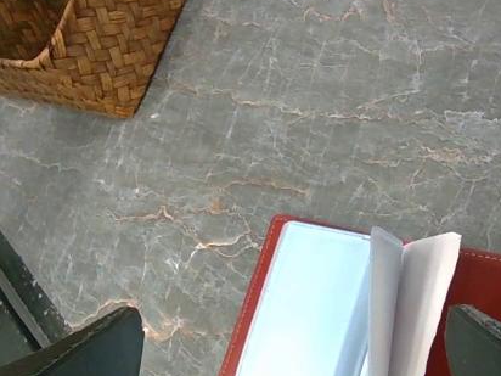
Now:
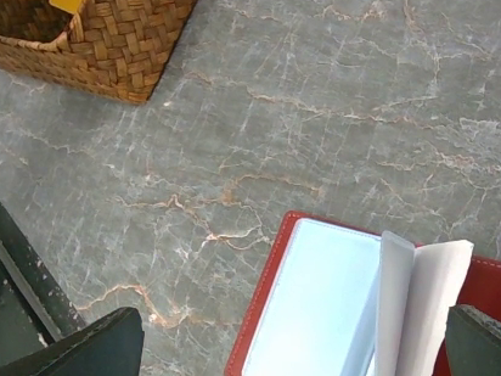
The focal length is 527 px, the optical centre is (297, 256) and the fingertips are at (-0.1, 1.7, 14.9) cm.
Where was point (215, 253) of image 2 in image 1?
[205, 262]
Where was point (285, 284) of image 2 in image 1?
[274, 289]
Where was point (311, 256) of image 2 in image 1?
[300, 259]
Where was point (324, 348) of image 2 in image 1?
[315, 353]
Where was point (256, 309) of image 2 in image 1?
[246, 316]
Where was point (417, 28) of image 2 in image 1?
[398, 24]
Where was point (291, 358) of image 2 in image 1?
[283, 364]
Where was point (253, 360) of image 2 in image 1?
[245, 369]
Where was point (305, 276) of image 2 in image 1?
[294, 280]
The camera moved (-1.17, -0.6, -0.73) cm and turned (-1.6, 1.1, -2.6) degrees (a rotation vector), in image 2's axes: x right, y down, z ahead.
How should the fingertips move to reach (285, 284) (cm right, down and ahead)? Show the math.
Match in image 1: (274, 289)
Lens distortion: small
Corrected for the turn = (274, 289) rotated by (1.6, -1.1, 2.6) degrees = (263, 273)
Parallax in x = 263 - 285 = -22 px
Pixels from centre = 263 - 297 = -34 px
Depth = (focal length · move right - pixels from centre · move ahead) / parallax = (527 · (-1.17) - (-34) · (-0.73)) / (-22) = (-616.59 - 24.82) / (-22) = -641.41 / (-22) = 29.2 cm
Right of the camera = (x - centre x) · depth / focal length = (285 - 297) · 29.2 / 527 = -0.7 cm
Down from the camera = (y - centre y) · depth / focal length = (284 - 256) · 29.2 / 527 = 1.6 cm
From the fingertips = (right, down, depth) - fingertips = (-0.7, 1.6, 29.2) - (-0.1, 1.7, 14.9) = (-0.6, -0.1, 14.3) cm
Between the fingers? no
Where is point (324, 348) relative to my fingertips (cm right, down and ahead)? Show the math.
Match in image 1: (315, 353)
Lens distortion: small
Corrected for the turn = (315, 353) rotated by (1.6, -1.1, 2.6) degrees = (301, 338)
Parallax in x = 301 - 324 = -23 px
Pixels from centre = 301 - 297 = 4 px
Depth = (focal length · move right - pixels from centre · move ahead) / parallax = (527 · (-1.17) - 4 · (-0.73)) / (-23) = (-616.59 - (-2.92)) / (-23) = -613.67 / (-23) = 26.7 cm
Right of the camera = (x - centre x) · depth / focal length = (324 - 297) · 26.7 / 527 = 1.4 cm
Down from the camera = (y - centre y) · depth / focal length = (348 - 256) · 26.7 / 527 = 4.7 cm
From the fingertips = (right, down, depth) - fingertips = (1.4, 4.7, 26.7) - (-0.1, 1.7, 14.9) = (1.5, 3.0, 11.8) cm
Between the fingers? no
